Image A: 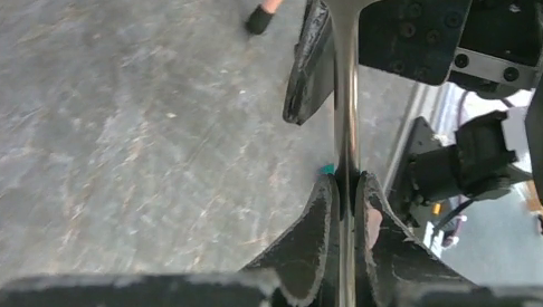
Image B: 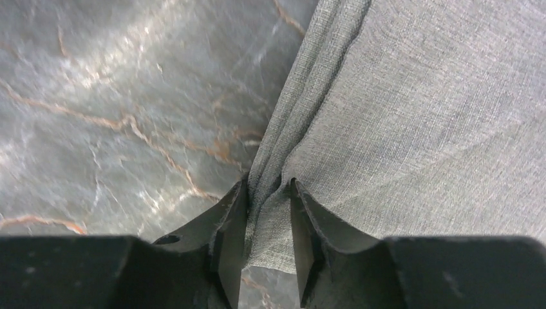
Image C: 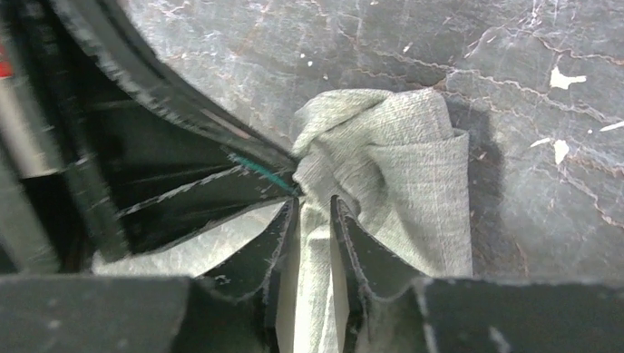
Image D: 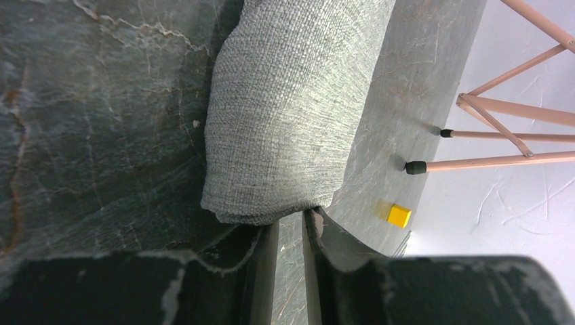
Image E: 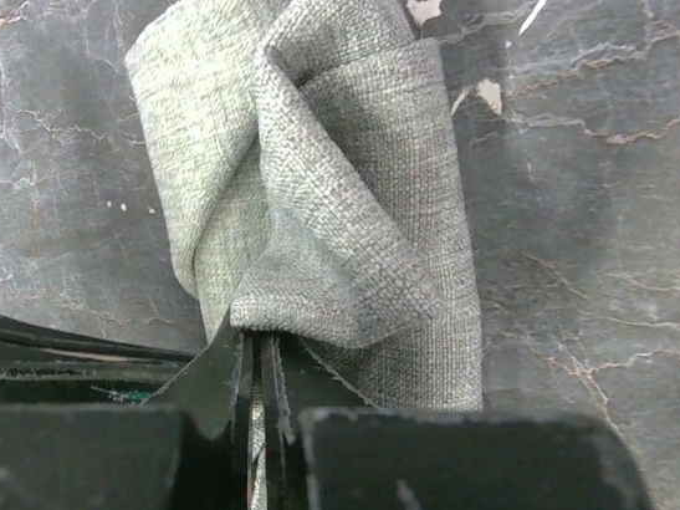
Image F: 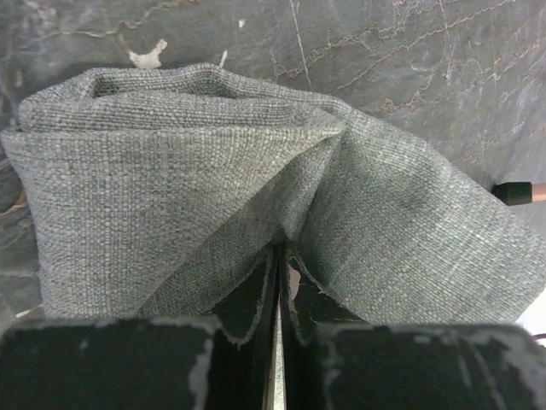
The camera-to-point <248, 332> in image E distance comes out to 0.11 m.
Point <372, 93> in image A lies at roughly 0.60 m from the camera.
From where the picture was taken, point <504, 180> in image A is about 0.49 m away.
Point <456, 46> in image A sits 0.17 m from the camera.
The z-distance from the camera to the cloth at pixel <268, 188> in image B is 0.15 m.
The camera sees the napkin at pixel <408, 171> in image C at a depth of 0.15 m.
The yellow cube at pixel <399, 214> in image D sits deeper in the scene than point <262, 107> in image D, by 0.35 m.
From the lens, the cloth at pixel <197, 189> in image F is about 0.09 m away.
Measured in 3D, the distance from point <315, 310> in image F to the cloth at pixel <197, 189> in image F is 0.04 m.
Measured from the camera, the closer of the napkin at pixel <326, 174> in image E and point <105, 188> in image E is the napkin at pixel <326, 174> in image E.
